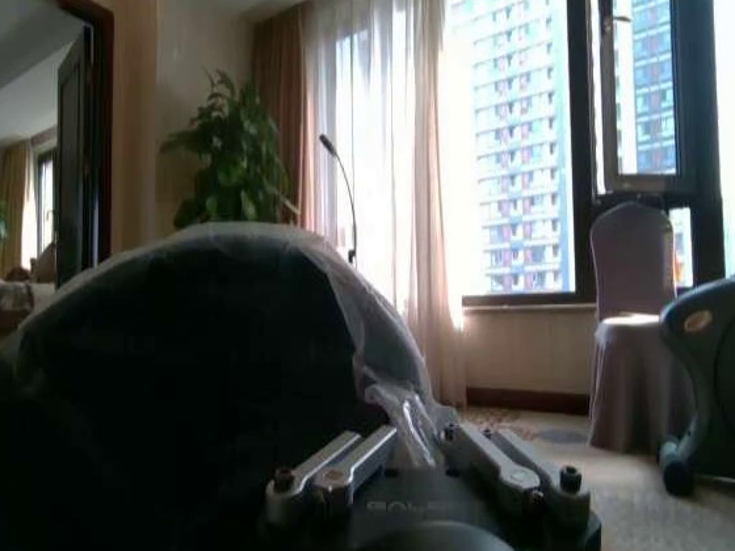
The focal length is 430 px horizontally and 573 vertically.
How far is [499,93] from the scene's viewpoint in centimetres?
278.4

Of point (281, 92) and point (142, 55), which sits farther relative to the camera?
point (281, 92)

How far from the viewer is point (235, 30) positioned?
3394 mm

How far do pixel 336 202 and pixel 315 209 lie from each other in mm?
204

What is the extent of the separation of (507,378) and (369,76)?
185.7 centimetres

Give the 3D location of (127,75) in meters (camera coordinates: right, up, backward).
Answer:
(-1.612, 1.011, -2.965)

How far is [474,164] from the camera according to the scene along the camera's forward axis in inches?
112.22

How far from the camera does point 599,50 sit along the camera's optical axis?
2358 mm

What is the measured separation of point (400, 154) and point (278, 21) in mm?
1414

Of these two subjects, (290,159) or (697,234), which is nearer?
(697,234)

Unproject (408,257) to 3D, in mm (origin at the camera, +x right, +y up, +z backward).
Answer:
(276, 87, -2849)

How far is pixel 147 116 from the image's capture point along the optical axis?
2.850m

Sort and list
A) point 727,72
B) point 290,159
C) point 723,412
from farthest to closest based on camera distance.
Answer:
point 290,159 > point 727,72 > point 723,412

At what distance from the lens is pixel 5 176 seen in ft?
16.687

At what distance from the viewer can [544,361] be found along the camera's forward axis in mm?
2442

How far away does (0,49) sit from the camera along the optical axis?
370.2cm

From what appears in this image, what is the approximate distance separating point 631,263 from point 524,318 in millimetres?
619
